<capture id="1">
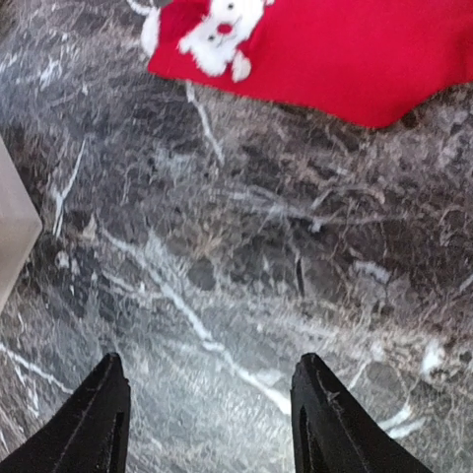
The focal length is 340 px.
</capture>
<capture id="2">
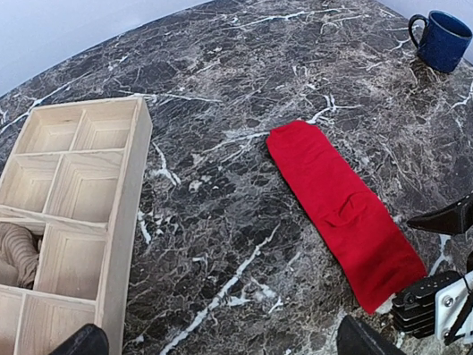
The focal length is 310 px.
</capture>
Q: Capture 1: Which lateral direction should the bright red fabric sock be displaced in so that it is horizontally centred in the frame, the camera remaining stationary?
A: Left
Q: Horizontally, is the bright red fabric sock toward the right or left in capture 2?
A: Right
